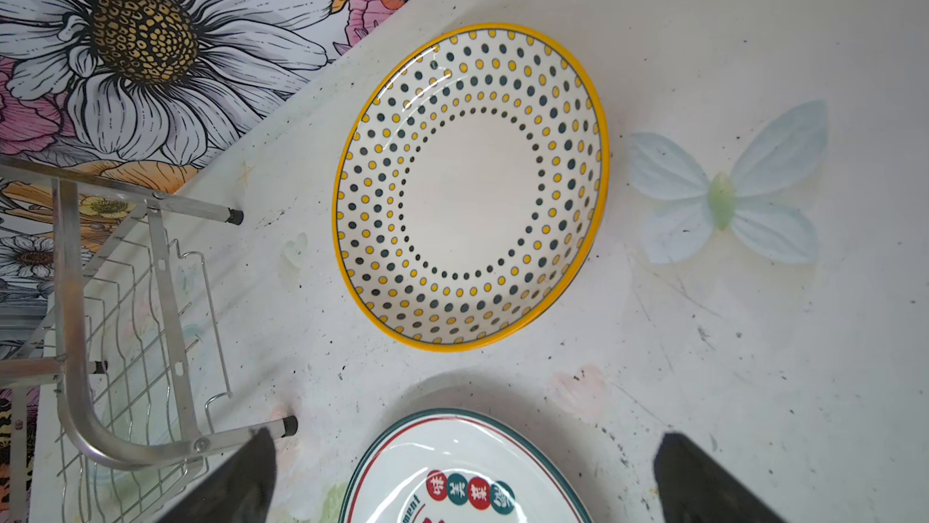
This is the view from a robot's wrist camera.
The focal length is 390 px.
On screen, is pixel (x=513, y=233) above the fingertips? Yes.
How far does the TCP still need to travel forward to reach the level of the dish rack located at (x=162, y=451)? Roughly 0.116 metres.
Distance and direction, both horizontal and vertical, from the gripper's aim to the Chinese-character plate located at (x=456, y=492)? Left by 0.005 metres and down by 0.182 metres.
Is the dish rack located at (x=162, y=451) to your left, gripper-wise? Yes.
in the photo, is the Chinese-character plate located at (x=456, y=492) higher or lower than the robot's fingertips Lower.
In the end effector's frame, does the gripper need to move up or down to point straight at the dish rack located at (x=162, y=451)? Down.
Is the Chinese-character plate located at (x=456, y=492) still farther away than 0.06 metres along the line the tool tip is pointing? Yes.
